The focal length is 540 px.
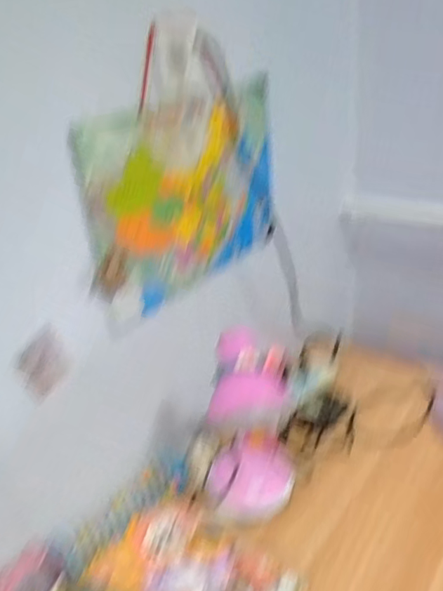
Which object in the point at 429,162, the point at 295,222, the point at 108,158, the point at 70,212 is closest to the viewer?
the point at 108,158

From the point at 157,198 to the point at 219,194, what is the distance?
139 mm

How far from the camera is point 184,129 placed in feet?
2.597

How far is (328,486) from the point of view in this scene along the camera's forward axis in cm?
89.3

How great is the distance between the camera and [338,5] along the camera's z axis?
0.854m

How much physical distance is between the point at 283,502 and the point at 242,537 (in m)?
0.094

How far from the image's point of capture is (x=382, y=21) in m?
0.860

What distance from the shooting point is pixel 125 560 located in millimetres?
779

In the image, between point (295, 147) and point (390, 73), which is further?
point (295, 147)

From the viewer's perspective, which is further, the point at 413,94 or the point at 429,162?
the point at 429,162

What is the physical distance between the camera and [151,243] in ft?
2.551

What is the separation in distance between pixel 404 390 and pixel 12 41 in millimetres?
930

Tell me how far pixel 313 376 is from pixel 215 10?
2.369 feet

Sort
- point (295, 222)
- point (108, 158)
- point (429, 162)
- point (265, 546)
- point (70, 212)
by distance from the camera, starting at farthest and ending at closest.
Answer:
point (295, 222)
point (429, 162)
point (70, 212)
point (265, 546)
point (108, 158)

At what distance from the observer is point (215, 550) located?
77.2cm

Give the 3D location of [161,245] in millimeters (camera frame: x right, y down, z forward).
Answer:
(-90, -75, 803)

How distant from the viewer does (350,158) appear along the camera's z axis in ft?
3.857

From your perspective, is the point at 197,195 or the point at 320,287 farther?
the point at 320,287

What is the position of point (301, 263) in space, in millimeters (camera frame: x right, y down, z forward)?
(211, -84, 1406)

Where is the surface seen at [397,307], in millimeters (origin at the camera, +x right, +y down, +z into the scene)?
(464, 30, 1404)

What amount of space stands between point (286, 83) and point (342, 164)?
0.759 feet

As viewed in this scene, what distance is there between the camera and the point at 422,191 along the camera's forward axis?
1.175m

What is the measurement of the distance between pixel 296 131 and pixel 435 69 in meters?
0.313
